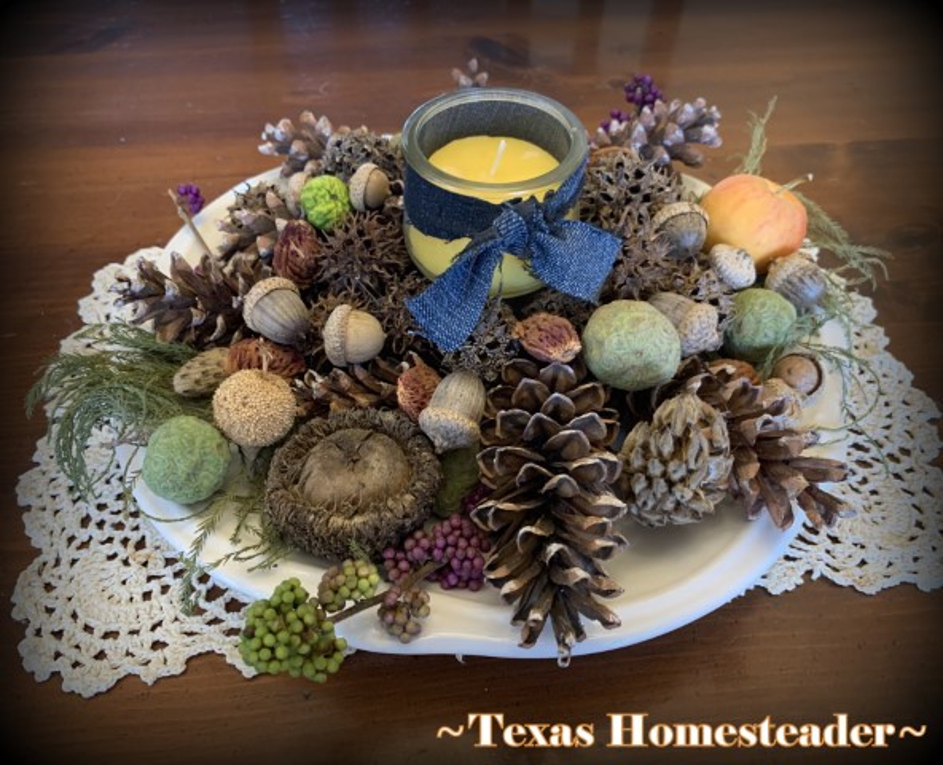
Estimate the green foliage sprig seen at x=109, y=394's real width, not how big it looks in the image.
It measures about 6.5 cm.
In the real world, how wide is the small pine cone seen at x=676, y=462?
3.9 cm, roughly.
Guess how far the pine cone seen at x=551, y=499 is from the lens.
41.0 cm.
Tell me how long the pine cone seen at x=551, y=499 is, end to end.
It measures roughly 10.5 cm.
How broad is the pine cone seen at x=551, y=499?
Probably around 5.1 cm.
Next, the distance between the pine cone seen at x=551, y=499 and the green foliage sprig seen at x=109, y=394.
approx 18.0 cm
